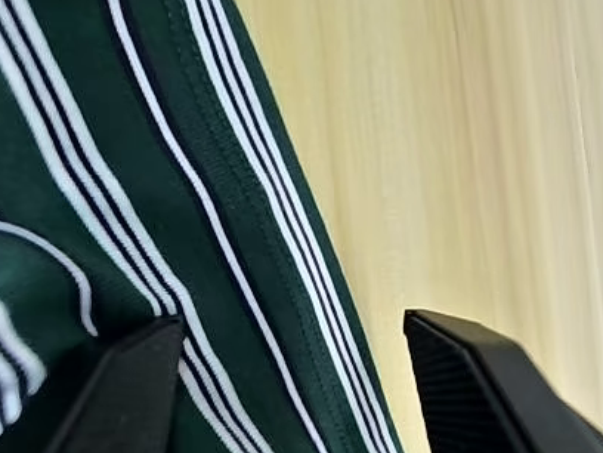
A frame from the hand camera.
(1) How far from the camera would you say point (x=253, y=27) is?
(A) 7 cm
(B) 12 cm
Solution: (B) 12 cm
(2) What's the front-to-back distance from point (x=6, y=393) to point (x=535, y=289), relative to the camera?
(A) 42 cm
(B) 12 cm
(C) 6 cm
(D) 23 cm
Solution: (B) 12 cm
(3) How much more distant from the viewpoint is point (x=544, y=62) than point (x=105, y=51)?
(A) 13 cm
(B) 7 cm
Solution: (A) 13 cm
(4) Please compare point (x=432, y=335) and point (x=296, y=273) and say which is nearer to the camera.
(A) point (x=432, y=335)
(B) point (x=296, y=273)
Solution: (A) point (x=432, y=335)
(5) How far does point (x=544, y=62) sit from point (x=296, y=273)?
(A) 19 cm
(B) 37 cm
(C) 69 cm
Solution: (A) 19 cm
